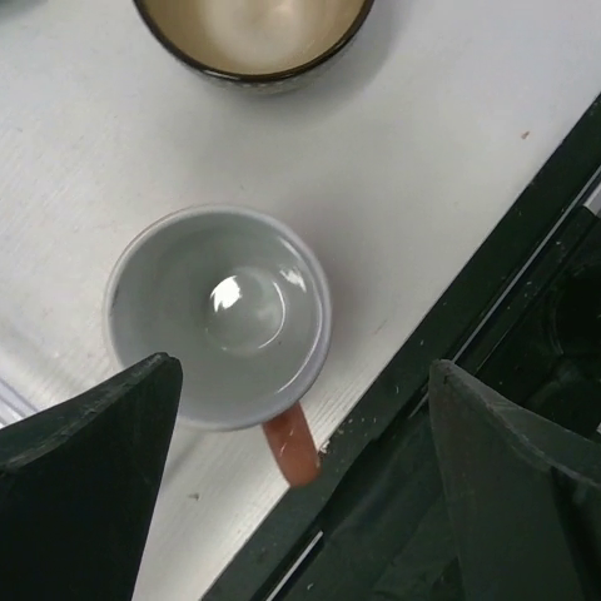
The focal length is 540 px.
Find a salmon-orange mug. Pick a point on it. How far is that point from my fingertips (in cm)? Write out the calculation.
Where the fingertips would meet: pixel (301, 368), depth: about 14.9 cm
Salmon-orange mug: pixel (218, 297), depth: about 29.2 cm
Forward = object depth - fingertip depth = 29.2 - 14.9 = 14.3 cm
Right of the fingertips: about -4.9 cm
Down from the fingertips: about -2.2 cm
Distance = sqrt(forward^2 + right^2 + down^2) = sqrt(14.3^2 + (-4.9)^2 + (-2.2)^2) = 15.3 cm
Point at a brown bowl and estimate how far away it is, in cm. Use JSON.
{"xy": [254, 44], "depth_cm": 28.0}
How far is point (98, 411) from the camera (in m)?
0.099
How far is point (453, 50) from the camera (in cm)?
29.5
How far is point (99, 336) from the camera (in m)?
0.290
